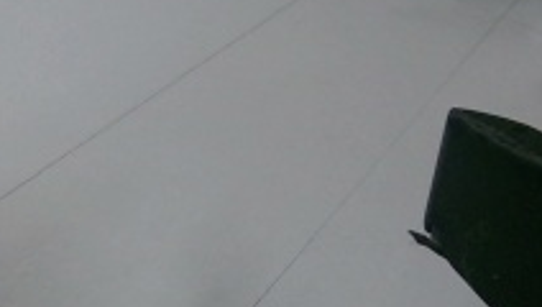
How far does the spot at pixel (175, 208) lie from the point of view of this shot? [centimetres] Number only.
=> 19.8
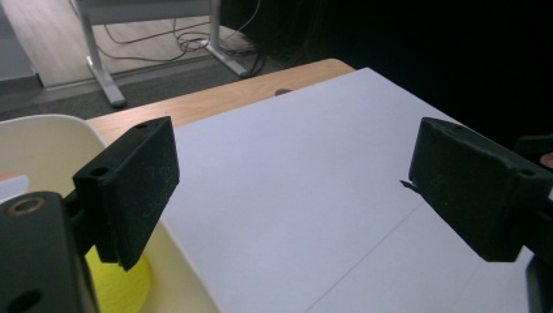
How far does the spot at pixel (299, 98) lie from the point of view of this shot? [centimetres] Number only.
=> 54.0
